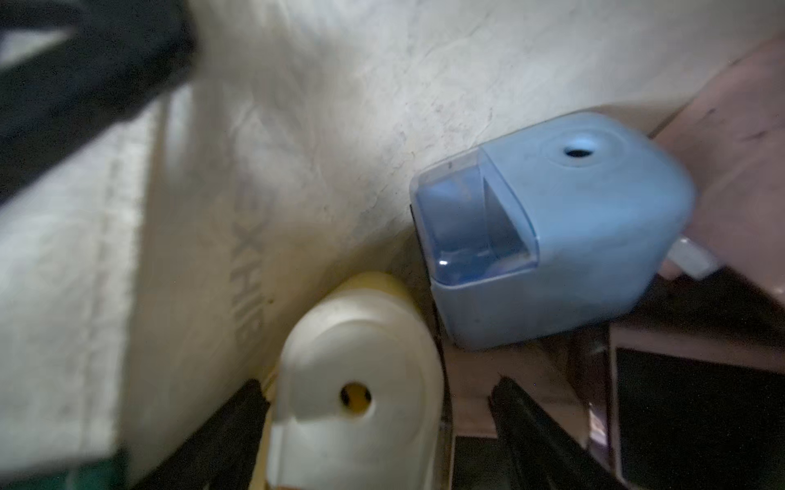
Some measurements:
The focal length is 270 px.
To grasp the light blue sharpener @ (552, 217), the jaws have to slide right.
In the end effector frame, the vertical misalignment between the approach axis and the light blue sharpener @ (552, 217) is 6 centimeters up.
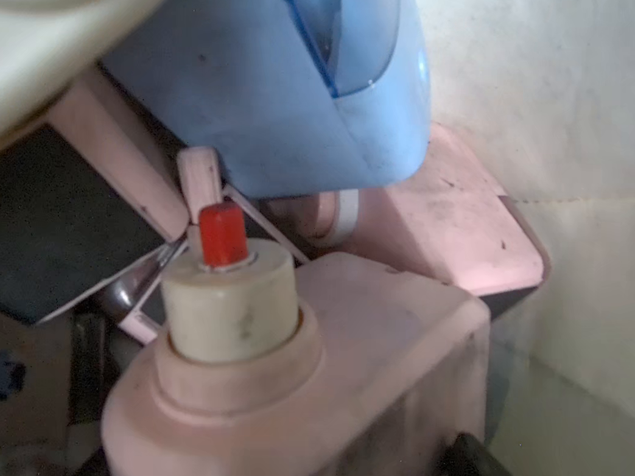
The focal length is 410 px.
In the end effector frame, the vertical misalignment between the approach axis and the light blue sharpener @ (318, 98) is 7 centimeters up.
